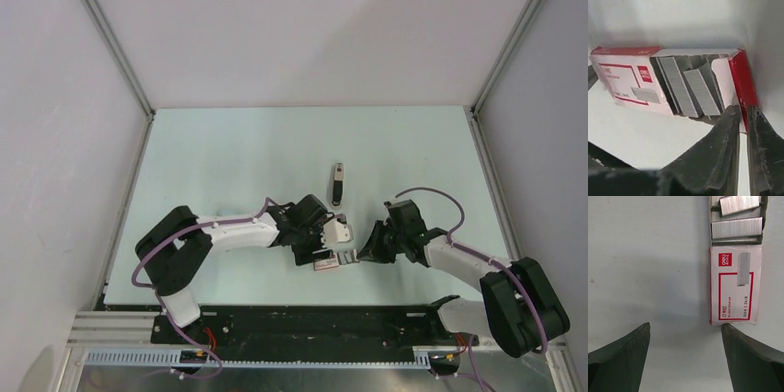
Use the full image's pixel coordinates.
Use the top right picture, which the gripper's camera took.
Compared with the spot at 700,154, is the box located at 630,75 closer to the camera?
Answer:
no
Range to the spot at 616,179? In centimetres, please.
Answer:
3.7 centimetres
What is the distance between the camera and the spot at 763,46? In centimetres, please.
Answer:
13.2 centimetres
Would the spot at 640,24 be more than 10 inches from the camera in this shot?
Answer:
no
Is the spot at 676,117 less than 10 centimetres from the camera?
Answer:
no
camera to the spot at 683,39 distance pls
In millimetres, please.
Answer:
167 millimetres
